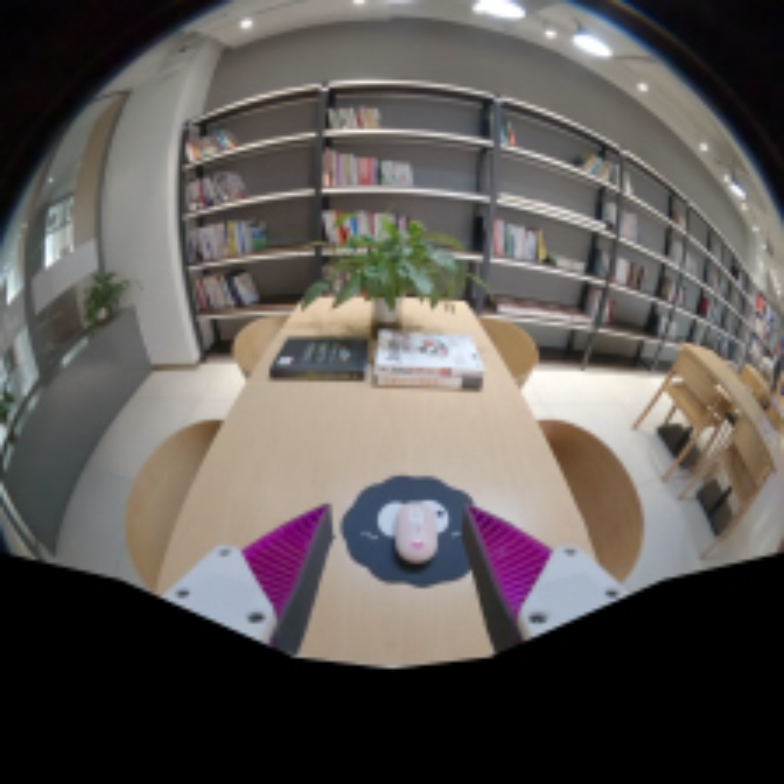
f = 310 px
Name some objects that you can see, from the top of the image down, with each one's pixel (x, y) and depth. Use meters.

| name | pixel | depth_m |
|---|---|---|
| green potted plant | [418, 264] | 0.808 |
| white book | [243, 281] | 2.066 |
| wooden chair | [250, 344] | 1.040 |
| wooden chair | [516, 348] | 1.097 |
| white book | [439, 355] | 0.774 |
| black book | [327, 358] | 0.783 |
| wooden desk | [285, 449] | 0.558 |
| wooden chair | [159, 491] | 0.507 |
| wooden chair | [607, 495] | 0.551 |
| pink computer mouse | [414, 523] | 0.409 |
| black mouse pad | [365, 537] | 0.420 |

